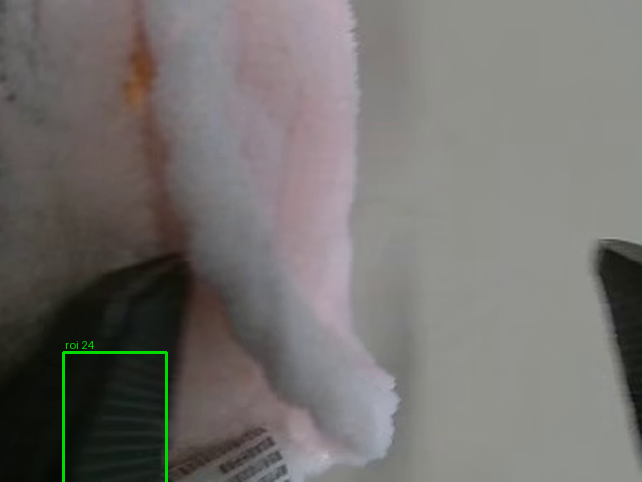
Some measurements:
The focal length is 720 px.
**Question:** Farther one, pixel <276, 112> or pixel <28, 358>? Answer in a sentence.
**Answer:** That's pixel <276, 112>.

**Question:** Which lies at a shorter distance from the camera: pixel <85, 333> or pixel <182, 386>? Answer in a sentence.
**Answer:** Pixel <85, 333> is the nearer one.

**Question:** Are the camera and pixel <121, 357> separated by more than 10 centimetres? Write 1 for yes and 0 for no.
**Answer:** 0

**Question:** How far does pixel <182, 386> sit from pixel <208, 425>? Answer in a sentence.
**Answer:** I'd say 1 centimetre.

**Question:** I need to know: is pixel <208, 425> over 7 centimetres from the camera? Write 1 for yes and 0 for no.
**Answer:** 1

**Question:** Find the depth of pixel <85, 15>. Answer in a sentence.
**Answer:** It's about 9 centimetres away.

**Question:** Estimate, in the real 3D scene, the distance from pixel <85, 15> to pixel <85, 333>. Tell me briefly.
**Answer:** Approximately 4 centimetres.

